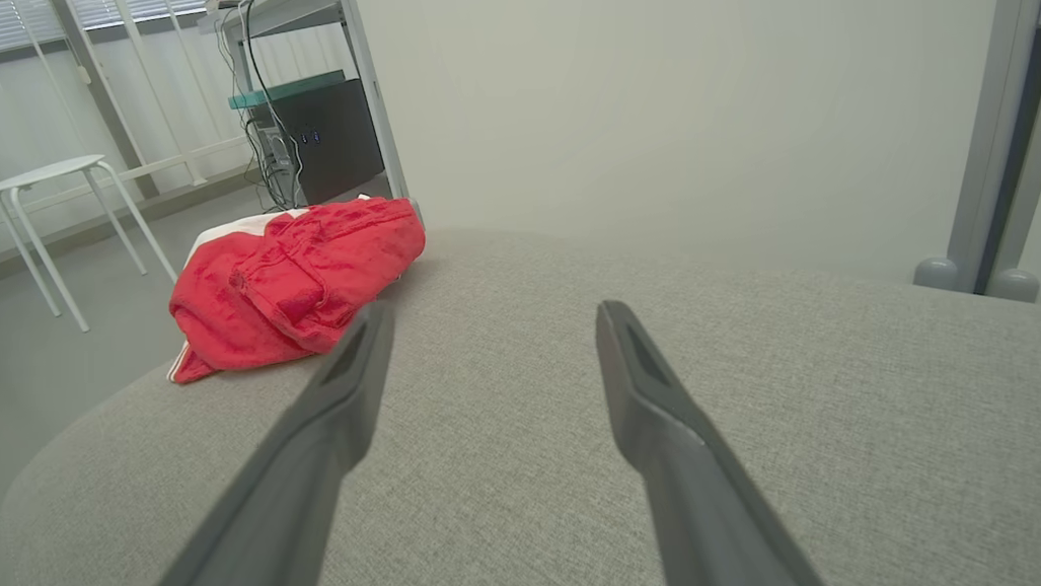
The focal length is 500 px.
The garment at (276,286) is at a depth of 34.8 cm.
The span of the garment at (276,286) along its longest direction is 19.7 cm.
